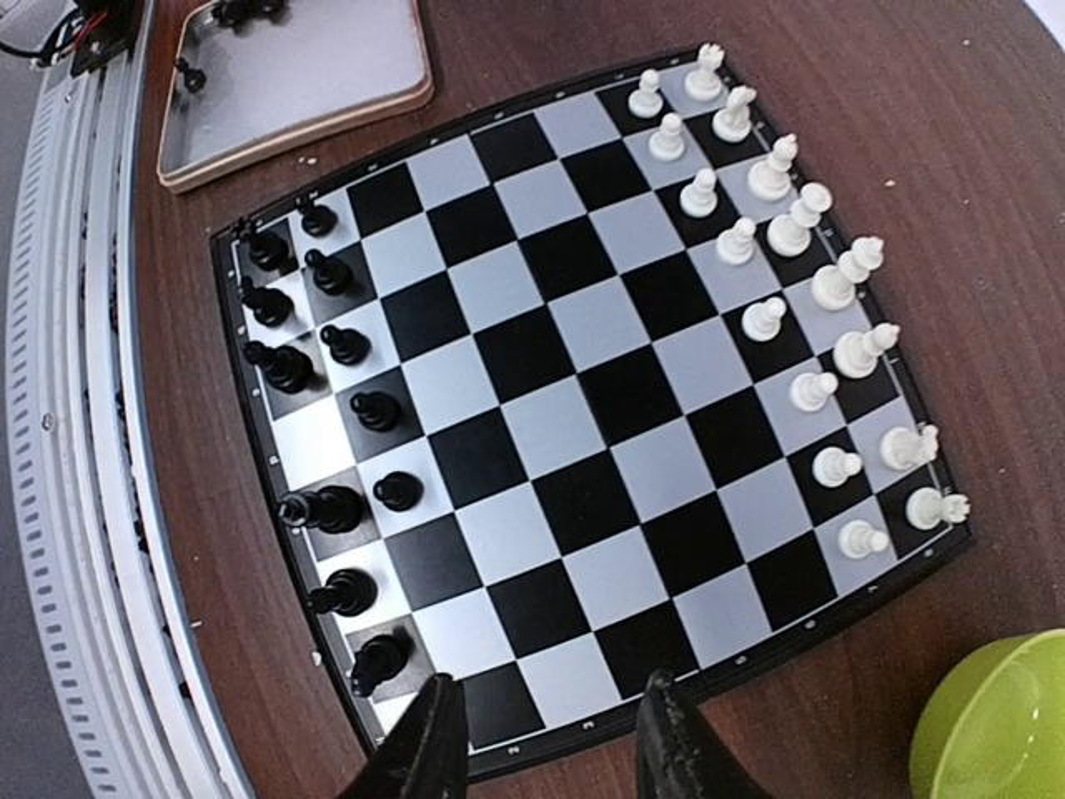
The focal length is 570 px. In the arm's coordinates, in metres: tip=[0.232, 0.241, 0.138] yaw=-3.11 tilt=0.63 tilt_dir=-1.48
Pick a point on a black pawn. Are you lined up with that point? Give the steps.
Black pawn: pixel (350, 348)
Spot straight below the gripper: (564, 604)
Gap right in the picture ≈ -0.085 m
Gap up in the picture ≈ 0.102 m
Picture right, in the arm's axes = (cos(yaw), sin(yaw)) = (cos(-3.11), sin(-3.11)) = (-1.000, -0.032)
Picture up, in the arm's axes = (-sin(yaw), cos(yaw)) = (0.032, -1.000)
Move = gap right * picture right + gap up * picture up = -0.085 * (-1.000, -0.032) + 0.102 * (0.032, -1.000) = (0.088, -0.099) m
Target = tip + move = (0.232, 0.241) + (0.088, -0.099) = (0.320, 0.142) m
Length of the move = sqrt(0.088^2 + (-0.099)^2) = 0.132 m
Lined up (within 0.02 m)? 0.132 >= 0.02, so no
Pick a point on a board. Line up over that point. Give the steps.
Board: pixel (623, 520)
Spot straight below the gripper: (564, 604)
Gap right in the picture ≈ 0.023 m
Gap up in the picture ≈ 0.032 m
Picture right, in the arm's axes = (cos(yaw), sin(yaw)) = (cos(-3.11), sin(-3.11)) = (-1.000, -0.032)
Picture up, in the arm's axes = (-sin(yaw), cos(yaw)) = (0.032, -1.000)
Move = gap right * picture right + gap up * picture up = 0.023 * (-1.000, -0.032) + 0.032 * (0.032, -1.000) = (-0.022, -0.033) m
Target = tip + move = (0.232, 0.241) + (-0.022, -0.033) = (0.210, 0.208) m
Length of the move = sqrt((-0.022)^2 + (-0.033)^2) = 0.040 m
Lined up before moving (within 0.02 m)? 0.040 >= 0.02, so no
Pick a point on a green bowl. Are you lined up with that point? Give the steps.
Green bowl: pixel (967, 736)
Spot straight below the gripper: (564, 604)
Gap right in the picture ≈ 0.196 m
Gap up in the picture ≈ -0.092 m
Picture right, in the arm's axes = (cos(yaw), sin(yaw)) = (cos(-3.11), sin(-3.11)) = (-1.000, -0.032)
Picture up, in the arm's axes = (-sin(yaw), cos(yaw)) = (0.032, -1.000)
Move = gap right * picture right + gap up * picture up = 0.196 * (-1.000, -0.032) + (-0.092) * (0.032, -1.000) = (-0.199, 0.086) m
Target = tip + move = (0.232, 0.241) + (-0.199, 0.086) = (0.033, 0.327) m
Length of the move = sqrt((-0.199)^2 + 0.086^2) = 0.217 m
Lined up (within 0.02 m)? 0.217 >= 0.02, so no
